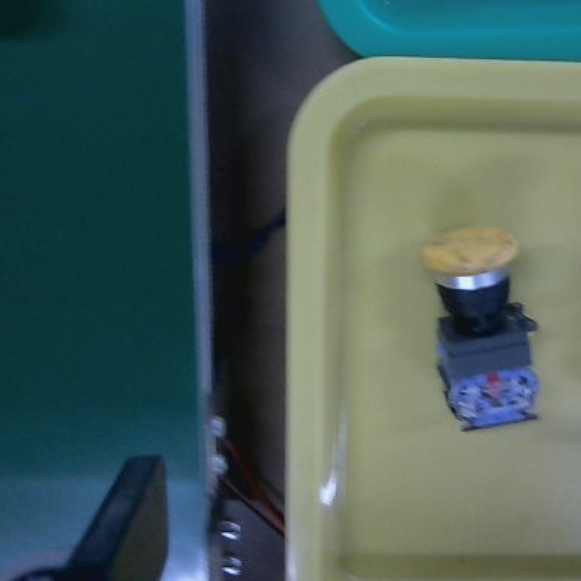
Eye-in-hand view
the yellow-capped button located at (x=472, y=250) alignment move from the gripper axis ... 4.4cm right; 3.5cm up
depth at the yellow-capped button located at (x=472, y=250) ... 27.0cm
